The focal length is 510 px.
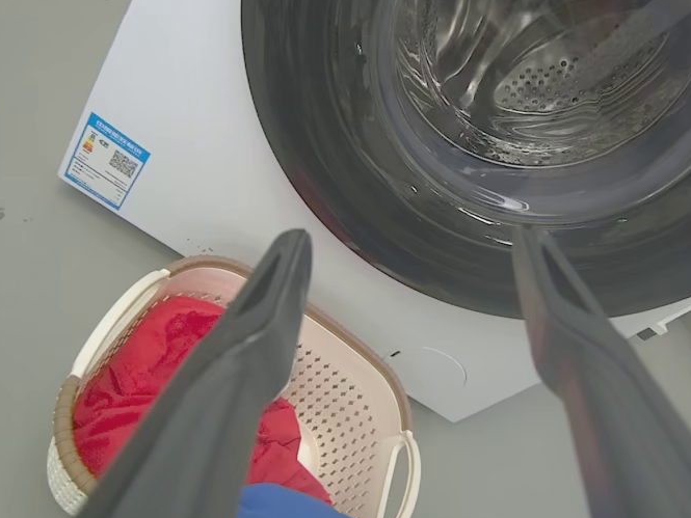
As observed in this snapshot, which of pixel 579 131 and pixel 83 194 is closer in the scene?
pixel 579 131

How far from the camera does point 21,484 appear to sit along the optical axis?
1.635 ft

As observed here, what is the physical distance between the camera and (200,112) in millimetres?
511

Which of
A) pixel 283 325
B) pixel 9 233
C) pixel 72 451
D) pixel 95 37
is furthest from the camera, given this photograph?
pixel 95 37

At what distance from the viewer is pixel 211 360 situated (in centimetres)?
8.2

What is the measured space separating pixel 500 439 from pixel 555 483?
12.9 centimetres

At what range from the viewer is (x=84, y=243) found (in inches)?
25.08

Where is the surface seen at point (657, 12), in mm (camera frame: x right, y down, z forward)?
(243, -194, 350)

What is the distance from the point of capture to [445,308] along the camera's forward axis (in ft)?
1.972

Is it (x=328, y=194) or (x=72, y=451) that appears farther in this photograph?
(x=328, y=194)

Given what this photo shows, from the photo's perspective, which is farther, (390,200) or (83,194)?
(83,194)

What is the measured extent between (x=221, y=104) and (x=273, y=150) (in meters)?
0.075

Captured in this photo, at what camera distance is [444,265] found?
1.607 feet

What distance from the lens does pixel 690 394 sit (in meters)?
1.266

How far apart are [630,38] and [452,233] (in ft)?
0.757

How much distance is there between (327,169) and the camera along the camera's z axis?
46.9cm

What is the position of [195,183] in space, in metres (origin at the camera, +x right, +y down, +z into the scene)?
(-0.159, -0.083, 0.574)

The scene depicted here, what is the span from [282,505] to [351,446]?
0.182 m

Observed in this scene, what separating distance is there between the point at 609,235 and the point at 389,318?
285 mm

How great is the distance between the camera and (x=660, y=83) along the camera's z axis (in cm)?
38.8

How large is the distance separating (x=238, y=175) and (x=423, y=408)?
0.448 m

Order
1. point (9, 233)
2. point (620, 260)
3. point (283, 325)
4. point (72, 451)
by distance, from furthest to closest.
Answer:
point (9, 233)
point (620, 260)
point (72, 451)
point (283, 325)

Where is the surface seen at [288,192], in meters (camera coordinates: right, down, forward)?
(-0.059, -0.070, 0.545)
